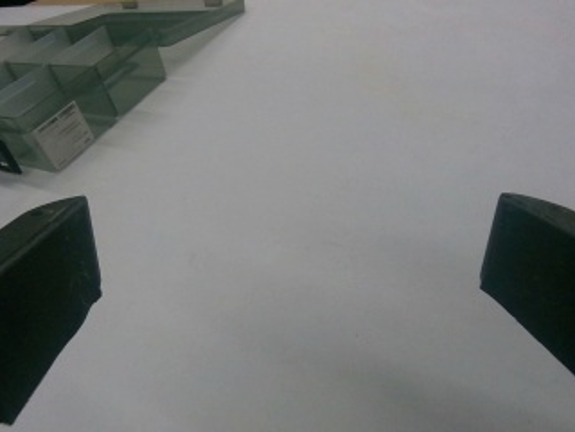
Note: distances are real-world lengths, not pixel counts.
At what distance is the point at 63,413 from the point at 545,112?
25.9 cm

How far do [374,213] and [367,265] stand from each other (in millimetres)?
29

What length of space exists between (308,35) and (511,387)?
29.4 centimetres

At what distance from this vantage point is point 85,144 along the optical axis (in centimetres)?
25.1

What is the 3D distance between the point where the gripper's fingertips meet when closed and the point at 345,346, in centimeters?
5.2

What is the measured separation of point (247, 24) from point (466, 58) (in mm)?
205

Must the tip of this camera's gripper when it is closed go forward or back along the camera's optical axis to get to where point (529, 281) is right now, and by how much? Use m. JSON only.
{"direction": "back", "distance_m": 0.032}

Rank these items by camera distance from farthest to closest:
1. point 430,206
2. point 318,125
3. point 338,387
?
point 318,125 → point 430,206 → point 338,387

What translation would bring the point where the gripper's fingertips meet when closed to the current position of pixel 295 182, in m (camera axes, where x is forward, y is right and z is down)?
(0.090, 0.003, -0.024)

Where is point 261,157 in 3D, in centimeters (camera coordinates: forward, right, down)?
(22.2, -1.5, -3.3)

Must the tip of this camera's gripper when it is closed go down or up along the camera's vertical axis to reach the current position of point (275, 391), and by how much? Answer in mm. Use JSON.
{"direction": "down", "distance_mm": 53}

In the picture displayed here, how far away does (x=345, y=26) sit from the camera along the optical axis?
0.329 m

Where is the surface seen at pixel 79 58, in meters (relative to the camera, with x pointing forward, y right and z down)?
(0.284, -0.157, -0.119)

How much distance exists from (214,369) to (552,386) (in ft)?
0.353

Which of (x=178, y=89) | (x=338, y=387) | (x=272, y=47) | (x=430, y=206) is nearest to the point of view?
(x=338, y=387)

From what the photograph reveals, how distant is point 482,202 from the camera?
17.7cm

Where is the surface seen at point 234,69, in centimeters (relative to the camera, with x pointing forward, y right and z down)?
(30.4, -4.2, -11.5)

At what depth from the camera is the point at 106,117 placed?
0.863 feet

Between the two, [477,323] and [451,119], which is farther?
[451,119]

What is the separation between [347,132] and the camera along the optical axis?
0.743 feet

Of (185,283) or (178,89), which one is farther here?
(178,89)

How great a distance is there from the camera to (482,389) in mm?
125

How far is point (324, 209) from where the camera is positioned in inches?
7.37

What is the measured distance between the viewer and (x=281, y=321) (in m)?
0.149

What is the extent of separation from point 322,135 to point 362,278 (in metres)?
0.100

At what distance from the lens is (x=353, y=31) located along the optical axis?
12.56 inches

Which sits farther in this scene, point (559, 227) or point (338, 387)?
point (338, 387)
